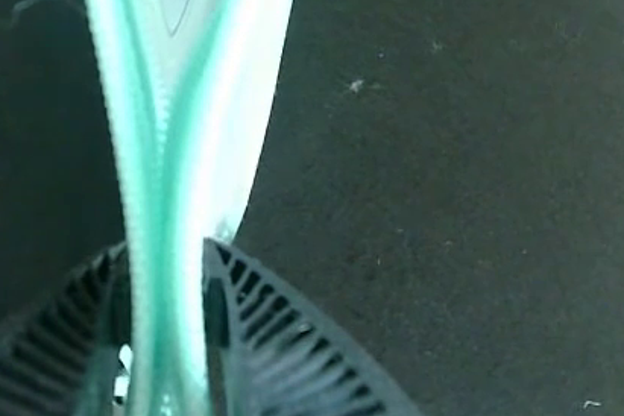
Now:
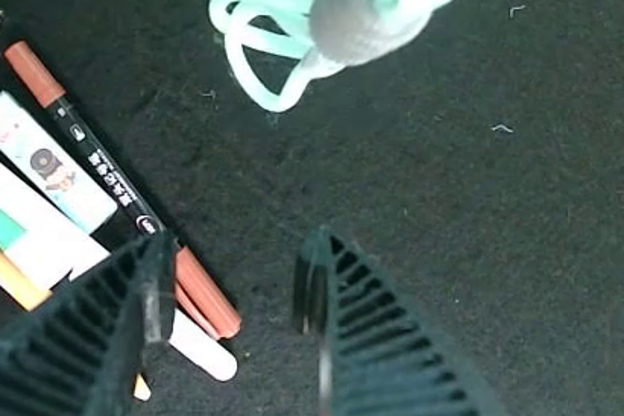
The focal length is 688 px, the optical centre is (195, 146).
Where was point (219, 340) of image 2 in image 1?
out of view
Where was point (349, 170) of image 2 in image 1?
out of view
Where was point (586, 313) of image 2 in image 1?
out of view
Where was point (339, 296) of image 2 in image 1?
on the gripper
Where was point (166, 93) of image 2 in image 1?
hidden
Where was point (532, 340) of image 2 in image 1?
out of view
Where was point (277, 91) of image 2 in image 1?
hidden
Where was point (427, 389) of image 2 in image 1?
on the gripper
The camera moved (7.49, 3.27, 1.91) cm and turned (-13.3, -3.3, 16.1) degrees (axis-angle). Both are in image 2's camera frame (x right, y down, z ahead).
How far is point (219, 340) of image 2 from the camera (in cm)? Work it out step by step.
Same point in image 1: out of view, so can't triangulate
Depth: about 29.1 cm
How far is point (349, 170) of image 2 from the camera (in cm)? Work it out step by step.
Same point in image 1: out of view, so can't triangulate
Depth: about 29.7 cm
